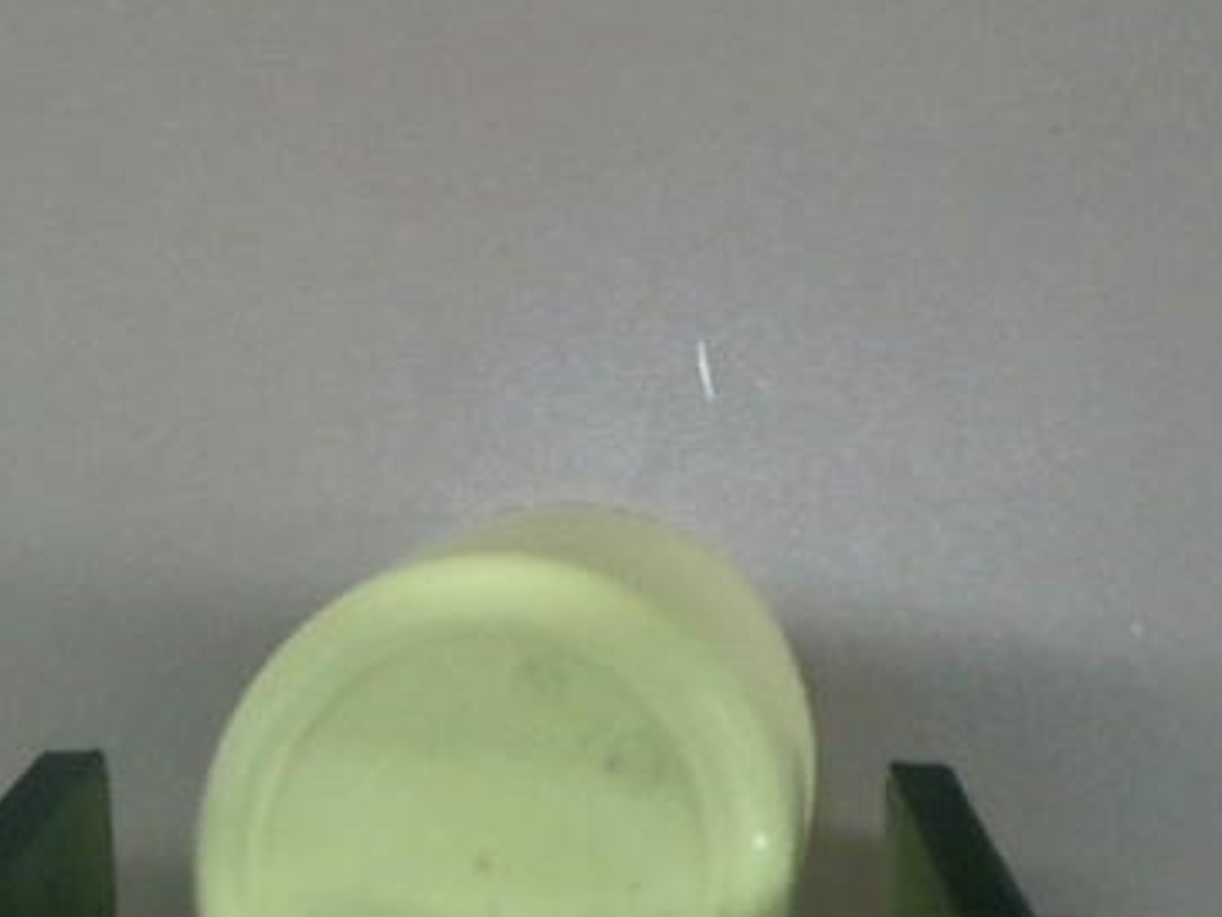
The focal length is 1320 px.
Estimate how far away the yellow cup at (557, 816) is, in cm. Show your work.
Physical size ≈ 5.7 cm
Edge pixels: (201, 816), (809, 816)
Size in the image = 809 - 201 = 608 px
Distance = focal length × physical size / size in the image = 1320 × 5.7 / 608 = 12.4 cm
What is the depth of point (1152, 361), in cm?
20.6
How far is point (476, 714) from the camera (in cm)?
12.0
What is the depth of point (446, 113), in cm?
22.1
